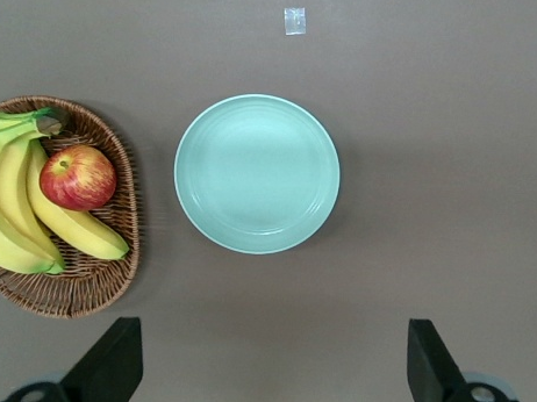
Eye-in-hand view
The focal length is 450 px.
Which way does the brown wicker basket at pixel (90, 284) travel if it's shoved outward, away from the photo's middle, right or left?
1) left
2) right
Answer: 1
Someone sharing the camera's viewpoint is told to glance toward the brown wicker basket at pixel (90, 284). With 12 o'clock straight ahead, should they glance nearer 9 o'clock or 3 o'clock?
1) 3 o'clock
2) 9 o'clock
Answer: 2
